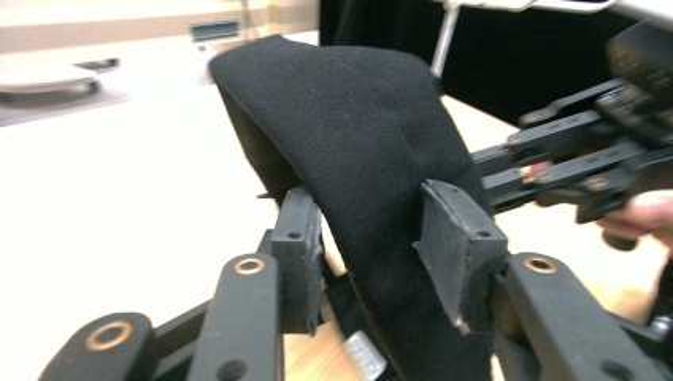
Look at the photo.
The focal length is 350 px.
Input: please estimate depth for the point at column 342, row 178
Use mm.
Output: I'd say 95 mm.
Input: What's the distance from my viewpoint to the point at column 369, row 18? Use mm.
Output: The depth is 1238 mm.
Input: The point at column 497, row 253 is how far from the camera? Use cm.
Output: Approximately 7.2 cm.
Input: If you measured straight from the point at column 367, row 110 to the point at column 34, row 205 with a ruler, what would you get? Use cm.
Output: It's about 35.1 cm.
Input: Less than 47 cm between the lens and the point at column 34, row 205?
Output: yep
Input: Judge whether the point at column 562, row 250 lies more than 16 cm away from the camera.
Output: yep
